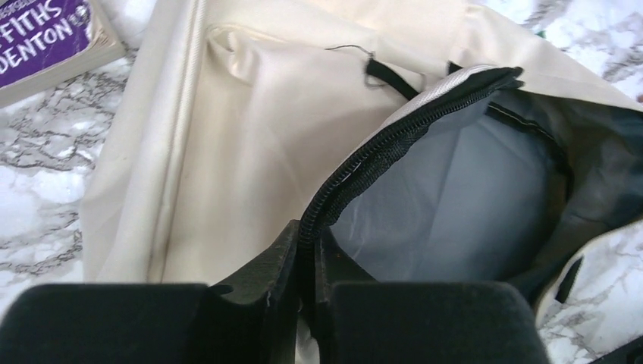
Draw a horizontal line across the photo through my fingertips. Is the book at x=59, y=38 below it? no
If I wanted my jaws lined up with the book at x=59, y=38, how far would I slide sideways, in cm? left: 14.9
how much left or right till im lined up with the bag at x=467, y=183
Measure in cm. right: 12.8
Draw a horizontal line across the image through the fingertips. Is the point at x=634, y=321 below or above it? below
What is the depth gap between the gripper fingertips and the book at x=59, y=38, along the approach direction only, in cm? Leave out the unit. 11.1
